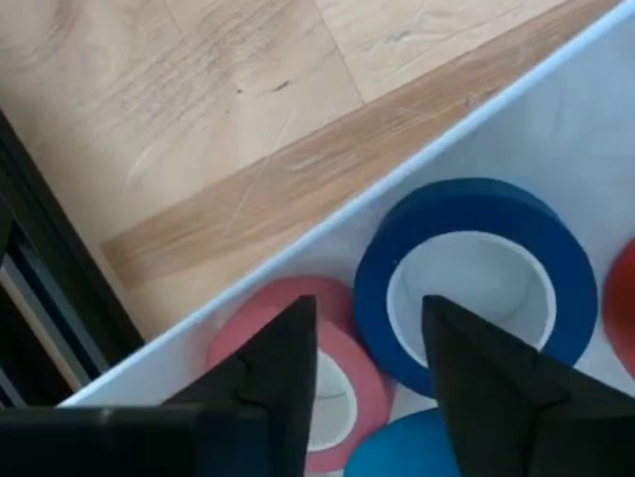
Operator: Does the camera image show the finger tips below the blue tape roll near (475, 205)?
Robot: yes
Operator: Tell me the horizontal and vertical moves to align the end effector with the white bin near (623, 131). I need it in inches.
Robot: right: 2.7 inches, up: 1.6 inches
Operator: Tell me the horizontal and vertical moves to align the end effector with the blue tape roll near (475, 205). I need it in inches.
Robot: right: 1.0 inches, up: 0.9 inches
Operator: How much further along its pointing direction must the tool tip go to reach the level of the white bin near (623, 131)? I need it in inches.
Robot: roughly 0.9 inches
